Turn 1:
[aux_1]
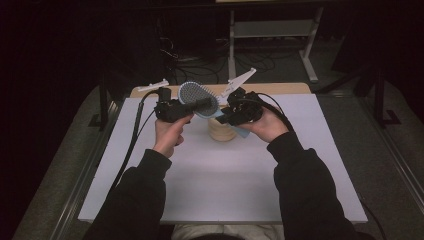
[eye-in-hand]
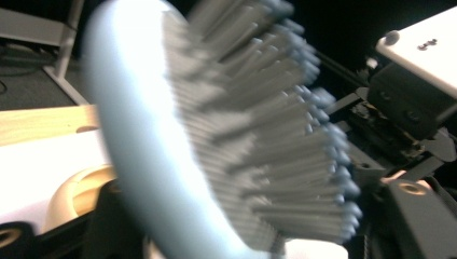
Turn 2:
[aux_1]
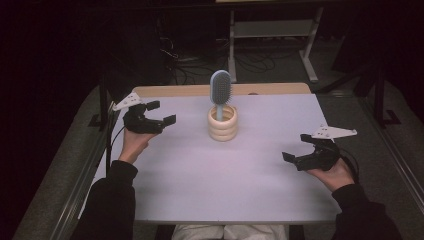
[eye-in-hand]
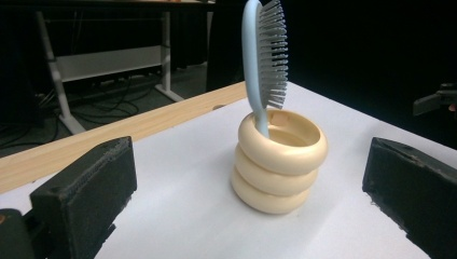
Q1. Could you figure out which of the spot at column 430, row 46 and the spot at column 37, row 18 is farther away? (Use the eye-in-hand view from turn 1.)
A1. The spot at column 37, row 18 is further away.

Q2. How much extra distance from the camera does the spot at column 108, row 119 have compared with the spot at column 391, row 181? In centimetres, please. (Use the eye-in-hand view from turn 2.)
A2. The spot at column 108, row 119 is farther by 145.2 centimeters.

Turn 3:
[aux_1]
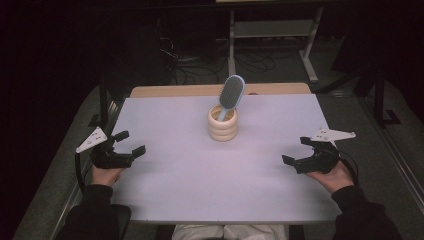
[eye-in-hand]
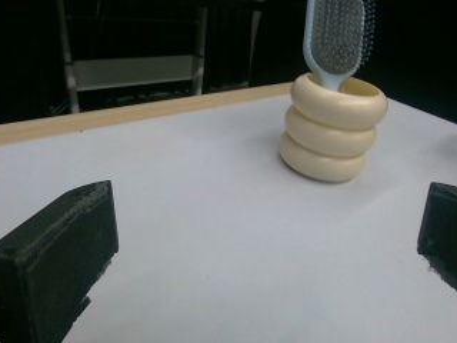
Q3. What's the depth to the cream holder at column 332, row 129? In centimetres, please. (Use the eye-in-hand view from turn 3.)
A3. Approximately 31.1 centimeters.

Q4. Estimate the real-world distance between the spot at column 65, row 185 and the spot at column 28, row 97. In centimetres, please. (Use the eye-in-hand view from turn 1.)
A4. Close to 152.0 centimeters.

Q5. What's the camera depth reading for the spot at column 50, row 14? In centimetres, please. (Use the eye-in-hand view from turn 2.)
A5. Around 122.3 centimeters.

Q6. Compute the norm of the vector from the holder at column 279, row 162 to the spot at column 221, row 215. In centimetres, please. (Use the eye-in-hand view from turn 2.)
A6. They're about 9.9 centimeters apart.

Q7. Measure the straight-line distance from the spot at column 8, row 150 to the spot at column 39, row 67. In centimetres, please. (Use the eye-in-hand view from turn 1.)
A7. Best guess: 169.2 centimeters.

